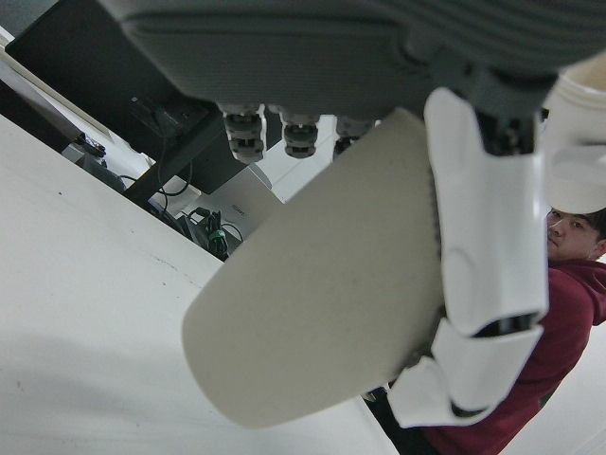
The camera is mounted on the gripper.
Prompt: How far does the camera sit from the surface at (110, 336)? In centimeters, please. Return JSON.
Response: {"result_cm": 37.6}

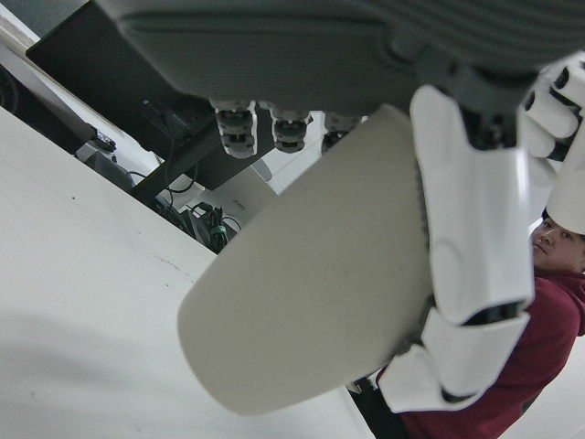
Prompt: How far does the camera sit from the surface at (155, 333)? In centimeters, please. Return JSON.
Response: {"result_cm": 45.5}

